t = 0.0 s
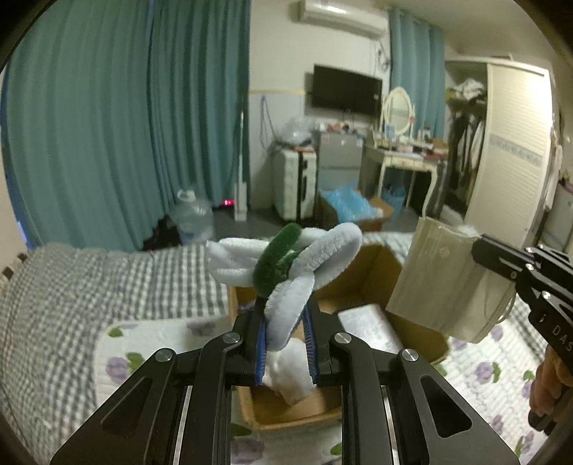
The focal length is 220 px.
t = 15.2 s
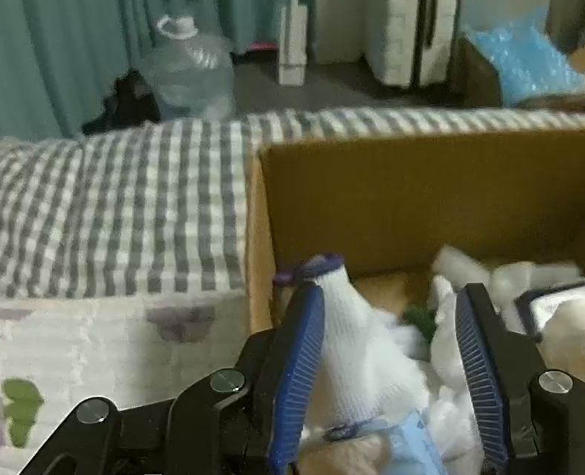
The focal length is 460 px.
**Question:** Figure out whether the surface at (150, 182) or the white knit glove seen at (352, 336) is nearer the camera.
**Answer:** Should be the white knit glove seen at (352, 336).

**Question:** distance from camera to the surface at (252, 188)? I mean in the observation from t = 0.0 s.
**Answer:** Looks like 2.10 m.

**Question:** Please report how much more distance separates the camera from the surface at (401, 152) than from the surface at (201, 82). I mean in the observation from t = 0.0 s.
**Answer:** It's 0.28 m farther away.

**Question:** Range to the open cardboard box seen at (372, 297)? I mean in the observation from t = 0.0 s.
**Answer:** About 0.33 m from the camera.

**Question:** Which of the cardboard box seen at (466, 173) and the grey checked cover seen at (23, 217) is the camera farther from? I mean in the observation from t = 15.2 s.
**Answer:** Farther: the grey checked cover

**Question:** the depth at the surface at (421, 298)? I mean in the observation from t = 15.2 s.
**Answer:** The surface at (421, 298) sits about 0.26 m away.

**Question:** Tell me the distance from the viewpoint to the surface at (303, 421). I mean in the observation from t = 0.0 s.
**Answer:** Its depth is about 0.13 m.

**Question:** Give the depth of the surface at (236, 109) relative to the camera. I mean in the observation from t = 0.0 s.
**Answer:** Around 1.74 m.

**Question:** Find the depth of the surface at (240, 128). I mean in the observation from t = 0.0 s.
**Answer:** Depth: 1.82 m.

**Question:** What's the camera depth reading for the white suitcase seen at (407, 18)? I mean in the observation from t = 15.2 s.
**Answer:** 1.47 m or so.

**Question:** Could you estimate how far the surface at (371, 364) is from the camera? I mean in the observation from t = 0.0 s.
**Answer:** About 0.06 m.

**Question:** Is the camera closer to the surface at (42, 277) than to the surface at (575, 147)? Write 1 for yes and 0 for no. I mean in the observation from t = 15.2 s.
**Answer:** 0

